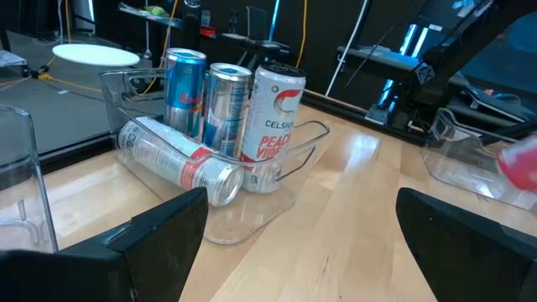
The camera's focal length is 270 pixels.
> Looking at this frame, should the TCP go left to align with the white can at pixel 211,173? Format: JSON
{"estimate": true}
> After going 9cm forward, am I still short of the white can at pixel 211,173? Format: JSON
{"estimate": true}
